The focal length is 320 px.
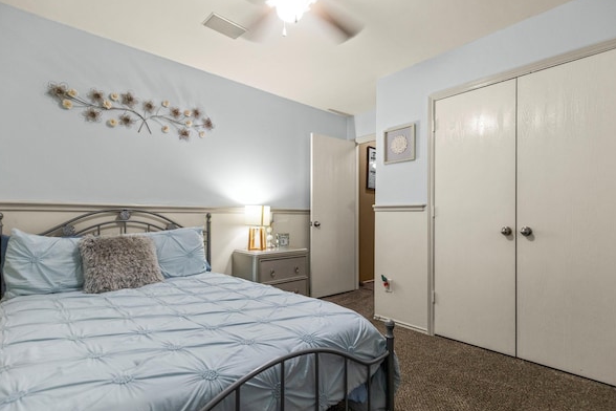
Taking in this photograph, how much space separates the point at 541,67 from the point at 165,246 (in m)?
3.07

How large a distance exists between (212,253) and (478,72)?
115 inches

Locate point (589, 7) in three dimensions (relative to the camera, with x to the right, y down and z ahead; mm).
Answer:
(1850, -1297, 2127)

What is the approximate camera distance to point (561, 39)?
2237 mm

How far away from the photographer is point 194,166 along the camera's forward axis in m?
3.20

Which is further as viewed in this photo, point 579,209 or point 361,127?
point 361,127

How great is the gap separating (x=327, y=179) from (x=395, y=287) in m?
1.65

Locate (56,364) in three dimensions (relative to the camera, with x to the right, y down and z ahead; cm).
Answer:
(-79, 50, 101)

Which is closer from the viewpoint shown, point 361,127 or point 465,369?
point 465,369

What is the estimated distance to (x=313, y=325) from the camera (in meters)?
1.40

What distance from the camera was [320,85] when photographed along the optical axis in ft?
11.7

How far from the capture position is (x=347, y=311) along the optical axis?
1625mm

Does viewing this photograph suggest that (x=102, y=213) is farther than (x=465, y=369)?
Yes

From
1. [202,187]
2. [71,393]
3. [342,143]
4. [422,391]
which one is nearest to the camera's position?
[71,393]

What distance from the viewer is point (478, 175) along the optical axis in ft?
8.57

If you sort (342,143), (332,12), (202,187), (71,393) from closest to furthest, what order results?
(71,393) → (332,12) → (202,187) → (342,143)

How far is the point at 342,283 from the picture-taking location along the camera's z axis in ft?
14.0

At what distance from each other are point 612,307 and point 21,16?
4411 millimetres

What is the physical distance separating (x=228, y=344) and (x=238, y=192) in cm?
246

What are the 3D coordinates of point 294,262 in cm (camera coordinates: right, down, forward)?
(-14, 60, 339)

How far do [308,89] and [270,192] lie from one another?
1252 millimetres

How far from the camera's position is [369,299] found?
4024 mm

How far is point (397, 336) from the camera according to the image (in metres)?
2.83
